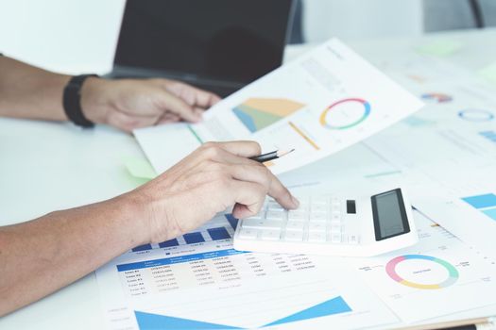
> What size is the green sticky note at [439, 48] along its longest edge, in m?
0.063
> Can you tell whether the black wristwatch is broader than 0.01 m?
yes
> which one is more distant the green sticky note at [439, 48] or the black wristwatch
green sticky note
